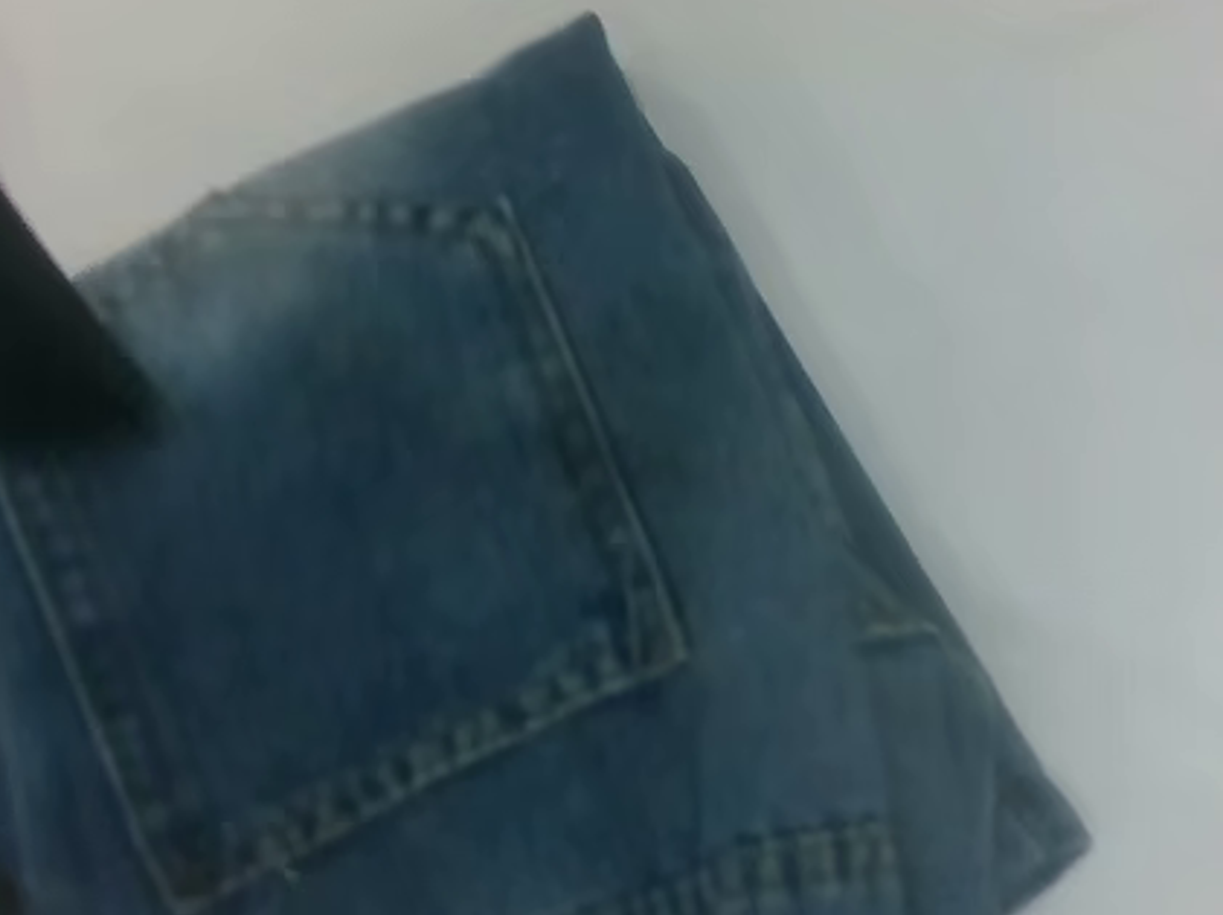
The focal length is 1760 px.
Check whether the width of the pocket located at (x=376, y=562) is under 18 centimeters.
Yes
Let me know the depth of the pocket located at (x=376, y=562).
From the viewpoint of this photo, the pocket located at (x=376, y=562) is 0.364 meters away.
